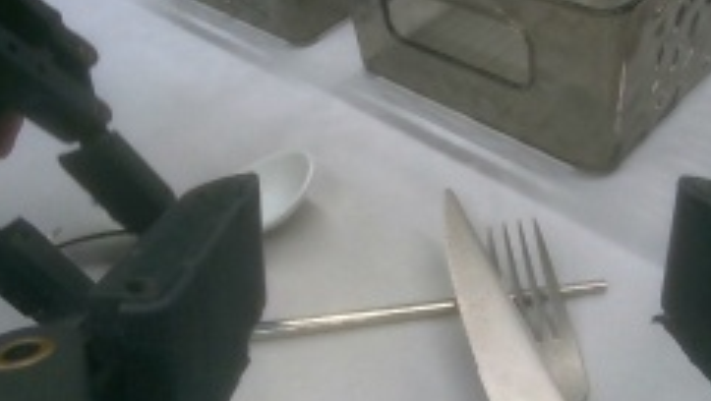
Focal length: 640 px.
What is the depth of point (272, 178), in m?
0.277
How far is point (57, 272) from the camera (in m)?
0.186
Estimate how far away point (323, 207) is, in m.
0.273
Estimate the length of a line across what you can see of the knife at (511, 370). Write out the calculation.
Actual span ~ 2.0 cm
Edge pixels: (481, 386), (538, 356)
Span in the image = sqrt((538 - 481)**2 + (386 - 356)**2) = 64 px
